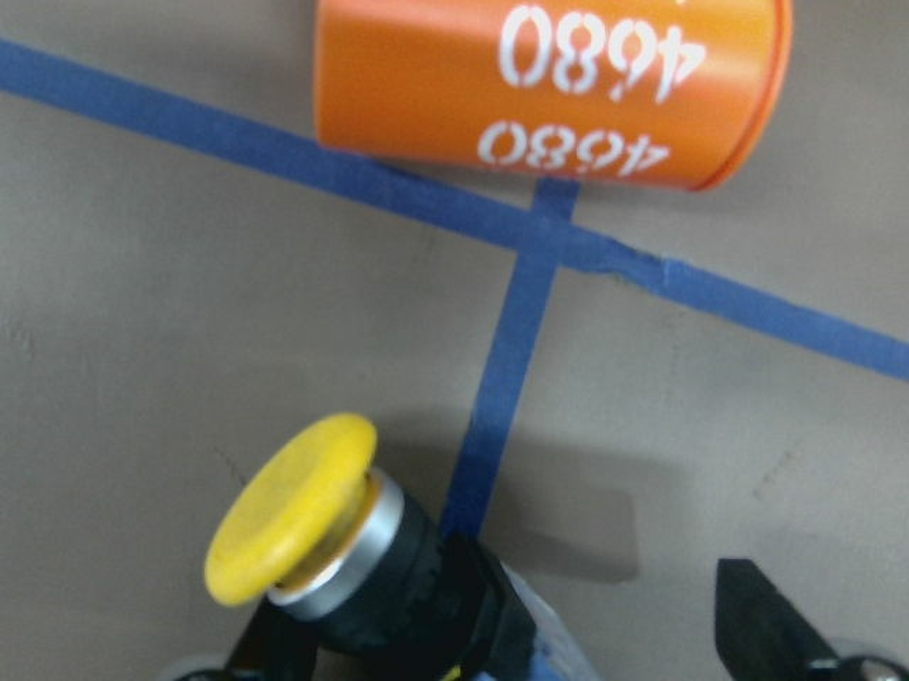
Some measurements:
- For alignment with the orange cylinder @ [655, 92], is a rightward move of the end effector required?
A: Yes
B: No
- A
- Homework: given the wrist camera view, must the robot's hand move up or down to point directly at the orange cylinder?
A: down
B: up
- B
